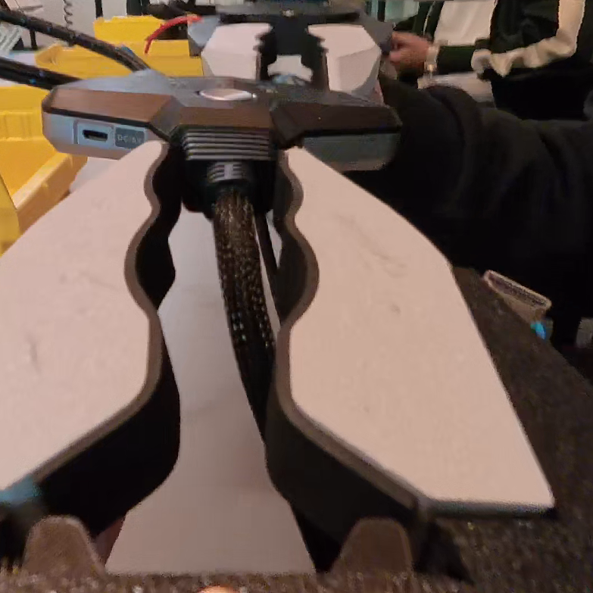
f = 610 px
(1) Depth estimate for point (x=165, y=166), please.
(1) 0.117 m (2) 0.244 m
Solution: 1
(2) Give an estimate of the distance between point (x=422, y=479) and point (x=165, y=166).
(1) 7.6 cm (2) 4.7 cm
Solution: 1
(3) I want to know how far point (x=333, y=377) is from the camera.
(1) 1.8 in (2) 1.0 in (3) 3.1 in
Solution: 3
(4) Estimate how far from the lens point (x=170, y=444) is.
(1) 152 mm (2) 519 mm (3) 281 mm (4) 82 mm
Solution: 4
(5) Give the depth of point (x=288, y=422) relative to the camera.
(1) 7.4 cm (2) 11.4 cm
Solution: 1
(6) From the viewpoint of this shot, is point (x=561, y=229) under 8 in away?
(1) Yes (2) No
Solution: 2
